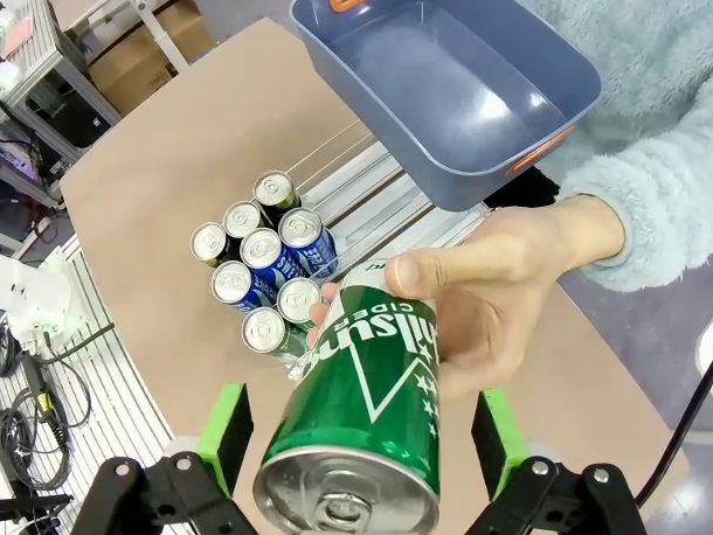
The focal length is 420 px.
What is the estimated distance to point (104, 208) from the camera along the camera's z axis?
28.26 inches

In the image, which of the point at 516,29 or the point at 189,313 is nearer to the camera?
the point at 516,29

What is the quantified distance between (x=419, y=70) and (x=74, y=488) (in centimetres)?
103.1

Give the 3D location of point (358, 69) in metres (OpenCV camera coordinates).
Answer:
(0.002, -0.221, 0.436)

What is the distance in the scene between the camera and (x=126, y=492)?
7.9cm

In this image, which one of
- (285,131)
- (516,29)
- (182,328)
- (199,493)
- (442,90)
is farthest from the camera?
(285,131)

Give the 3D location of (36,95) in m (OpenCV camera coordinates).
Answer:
(-1.623, -0.893, 1.571)

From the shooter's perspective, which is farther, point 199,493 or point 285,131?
point 285,131

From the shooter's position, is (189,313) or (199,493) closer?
(199,493)

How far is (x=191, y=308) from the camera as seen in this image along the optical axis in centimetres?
63.5

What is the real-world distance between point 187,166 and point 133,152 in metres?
0.15

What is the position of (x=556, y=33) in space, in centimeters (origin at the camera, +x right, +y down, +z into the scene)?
(18.9, -22.3, 32.4)

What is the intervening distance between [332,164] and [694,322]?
1643 mm

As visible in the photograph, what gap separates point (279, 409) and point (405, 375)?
503 millimetres

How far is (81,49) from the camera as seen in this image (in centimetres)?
170.9

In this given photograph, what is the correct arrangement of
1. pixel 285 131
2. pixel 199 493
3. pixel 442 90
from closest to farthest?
pixel 199 493
pixel 442 90
pixel 285 131

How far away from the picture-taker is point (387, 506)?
0.09m

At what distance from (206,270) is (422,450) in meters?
0.61

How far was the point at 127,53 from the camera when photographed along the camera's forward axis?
1569 mm

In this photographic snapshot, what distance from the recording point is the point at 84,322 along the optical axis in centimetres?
79.8

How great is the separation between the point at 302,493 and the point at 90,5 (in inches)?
68.04

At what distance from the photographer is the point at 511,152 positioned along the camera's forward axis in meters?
0.40

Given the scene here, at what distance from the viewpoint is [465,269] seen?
182 millimetres
